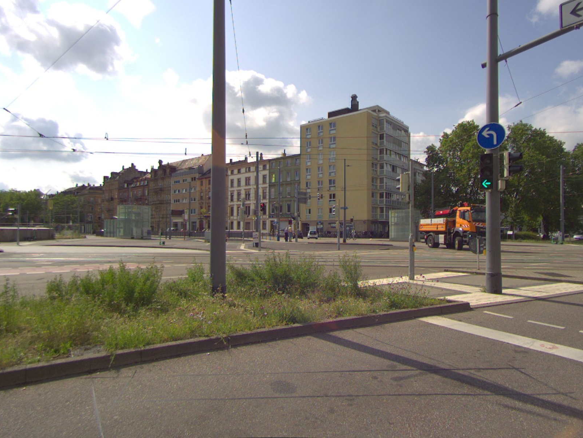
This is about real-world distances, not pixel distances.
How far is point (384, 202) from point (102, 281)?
66568 mm

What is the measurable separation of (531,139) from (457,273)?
63.5m

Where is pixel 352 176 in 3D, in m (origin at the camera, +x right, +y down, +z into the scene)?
(11.42, -7.60, 68.05)

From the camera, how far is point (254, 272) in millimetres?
8166

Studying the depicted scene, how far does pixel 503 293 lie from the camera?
809 centimetres

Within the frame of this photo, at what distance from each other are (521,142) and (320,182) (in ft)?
115

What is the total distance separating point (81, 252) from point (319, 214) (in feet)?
186

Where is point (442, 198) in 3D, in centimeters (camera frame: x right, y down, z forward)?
(2726, -364, 6598)

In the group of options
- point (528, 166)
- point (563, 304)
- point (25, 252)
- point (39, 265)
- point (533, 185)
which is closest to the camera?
point (563, 304)

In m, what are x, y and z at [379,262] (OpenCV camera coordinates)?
(3.69, 1.75, 15.21)

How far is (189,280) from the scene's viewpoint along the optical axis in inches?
297

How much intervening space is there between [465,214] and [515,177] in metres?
46.9

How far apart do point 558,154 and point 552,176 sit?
1531 cm

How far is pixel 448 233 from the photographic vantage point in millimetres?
30330

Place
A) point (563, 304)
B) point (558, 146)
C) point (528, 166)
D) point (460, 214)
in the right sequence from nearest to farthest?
point (563, 304)
point (460, 214)
point (528, 166)
point (558, 146)

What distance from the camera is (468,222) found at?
28.4 m

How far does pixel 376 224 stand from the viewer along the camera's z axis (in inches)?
2755

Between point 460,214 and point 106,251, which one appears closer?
point 106,251

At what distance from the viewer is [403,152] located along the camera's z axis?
7632cm

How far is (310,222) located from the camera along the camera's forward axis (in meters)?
74.3

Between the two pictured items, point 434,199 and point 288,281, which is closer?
point 288,281

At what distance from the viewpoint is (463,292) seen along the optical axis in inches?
322

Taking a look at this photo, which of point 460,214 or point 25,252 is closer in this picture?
point 25,252
